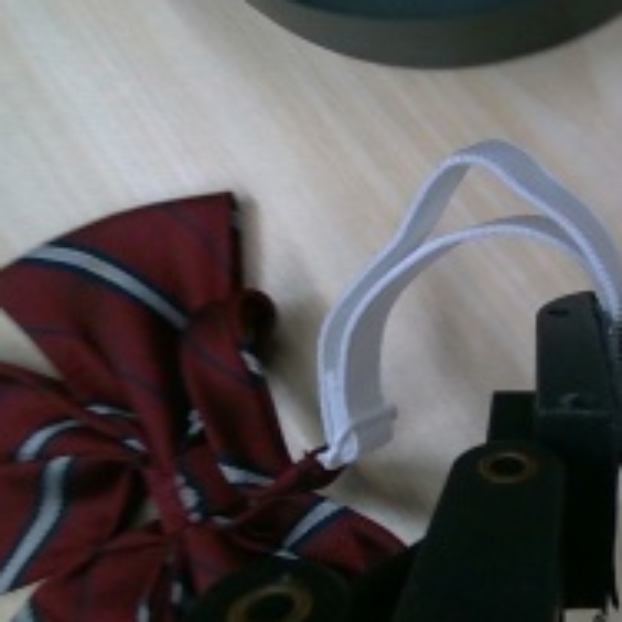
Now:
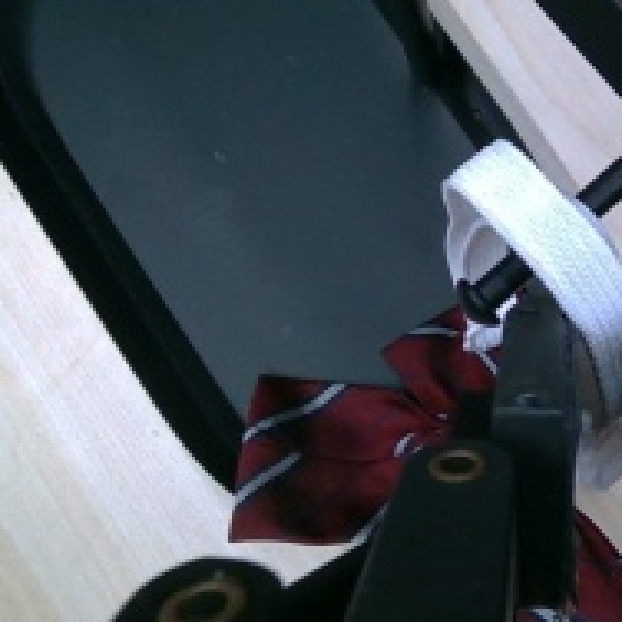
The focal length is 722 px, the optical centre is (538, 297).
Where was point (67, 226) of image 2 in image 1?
out of view
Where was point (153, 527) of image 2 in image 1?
[113, 88]
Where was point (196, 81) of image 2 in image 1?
out of view
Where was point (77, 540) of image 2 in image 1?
[6, 108]
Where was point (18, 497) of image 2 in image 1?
out of view
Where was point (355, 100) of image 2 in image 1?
out of view
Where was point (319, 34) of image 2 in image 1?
out of view
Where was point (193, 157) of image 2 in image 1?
out of view
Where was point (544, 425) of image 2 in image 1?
on the gripper
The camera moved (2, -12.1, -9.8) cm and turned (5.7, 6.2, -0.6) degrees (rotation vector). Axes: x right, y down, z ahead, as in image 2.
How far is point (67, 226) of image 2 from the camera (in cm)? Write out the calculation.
Match in image 1: out of view, so can't triangulate
Depth ≈ 27.4 cm
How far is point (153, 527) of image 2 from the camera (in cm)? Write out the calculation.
Match in image 1: (113, 88)
Lens distortion: small
Corrected for the turn = (113, 88) rotated by (-5.7, -6.2, 0.6) degrees = (15, 147)
Disparity in y = 147 - 527 = -380 px
Pixels from centre = 147 - 297 = -150 px
Depth = (focal length · move down - pixels from centre · move ahead) / disparity = (722 · (-12.1) - (-150) · (-9.8)) / (-380) = (-8736.2 - 1470) / (-380) = -10206.2 / (-380) = 26.9 cm
